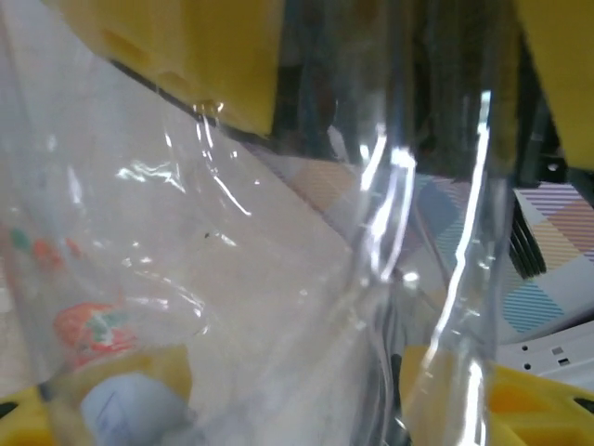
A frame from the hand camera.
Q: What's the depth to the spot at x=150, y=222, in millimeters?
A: 414 millimeters.
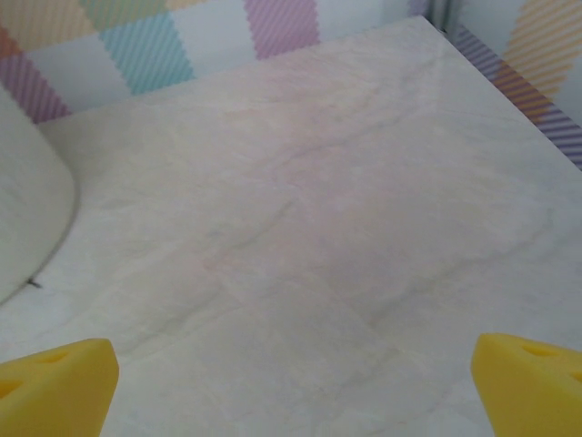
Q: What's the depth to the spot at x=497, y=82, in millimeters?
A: 427 millimeters.
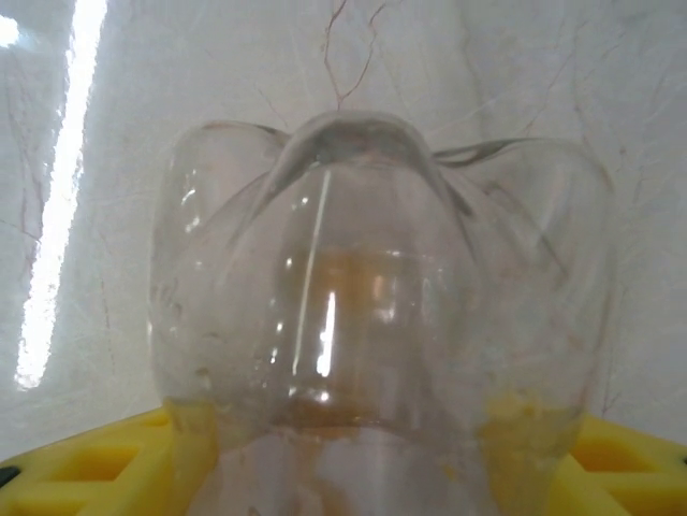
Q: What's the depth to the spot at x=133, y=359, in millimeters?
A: 101 millimeters.
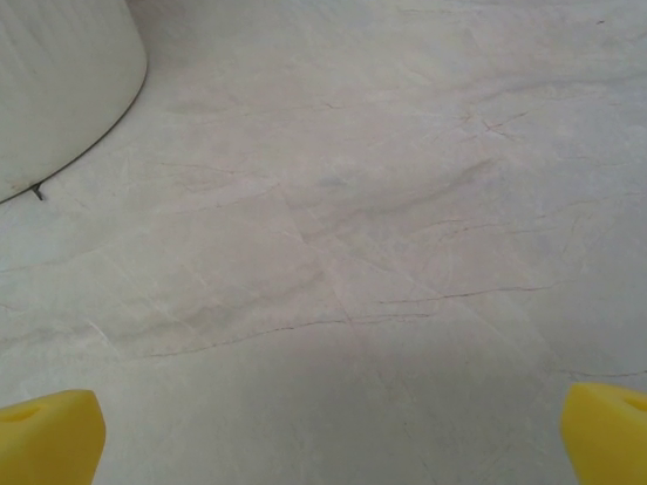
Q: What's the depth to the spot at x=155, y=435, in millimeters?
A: 161 millimeters.
